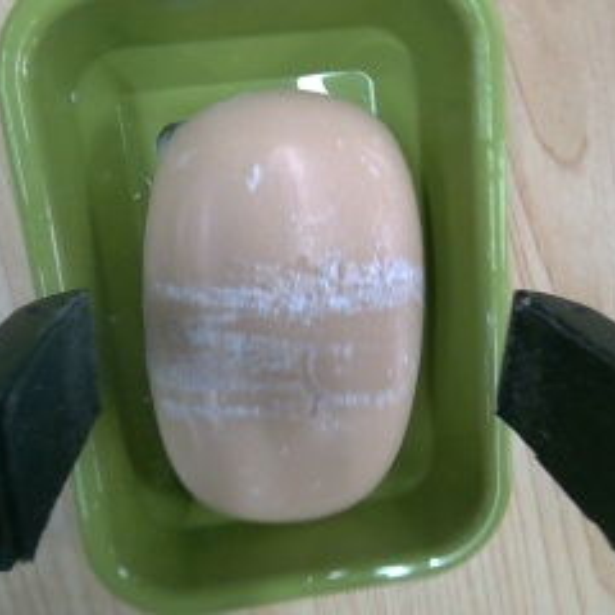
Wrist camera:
How wide should I open the fingers to get around the tan oval soap bar?
1.9 inches
Distance from the green dish at <116, 67> to the tan oval soap bar at <285, 252>?
2.3 inches
Compare the tan oval soap bar with the green dish: which one is closer to the camera?
the tan oval soap bar
Longest side of the tan oval soap bar — how long?
3.0 inches
